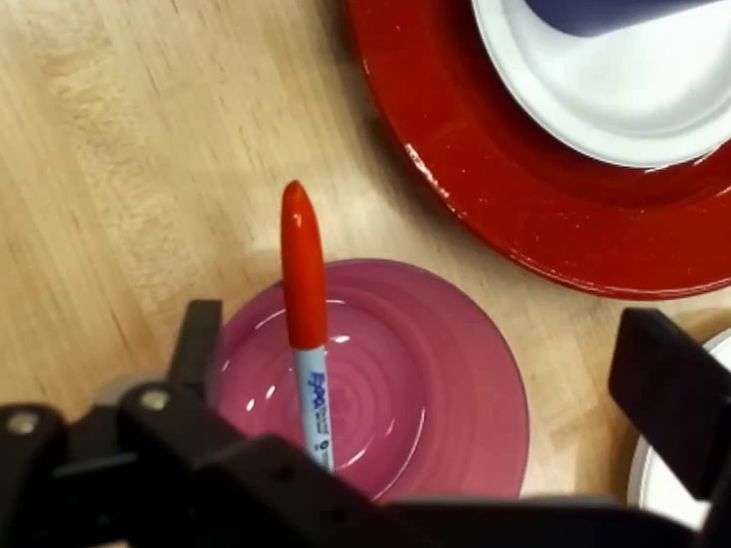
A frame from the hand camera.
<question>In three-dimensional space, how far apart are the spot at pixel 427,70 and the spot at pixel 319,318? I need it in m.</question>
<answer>Somewhere around 0.106 meters.</answer>
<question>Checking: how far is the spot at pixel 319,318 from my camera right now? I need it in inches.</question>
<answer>It's 8.3 inches away.</answer>
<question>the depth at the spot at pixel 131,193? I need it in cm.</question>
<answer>It's roughly 24.2 centimeters from the lens.</answer>
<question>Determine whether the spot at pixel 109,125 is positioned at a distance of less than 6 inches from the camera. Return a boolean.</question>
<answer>False</answer>
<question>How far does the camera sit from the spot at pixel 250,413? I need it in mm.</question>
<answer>Maybe 255 millimeters.</answer>
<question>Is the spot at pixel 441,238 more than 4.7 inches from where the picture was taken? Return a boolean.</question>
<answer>True</answer>
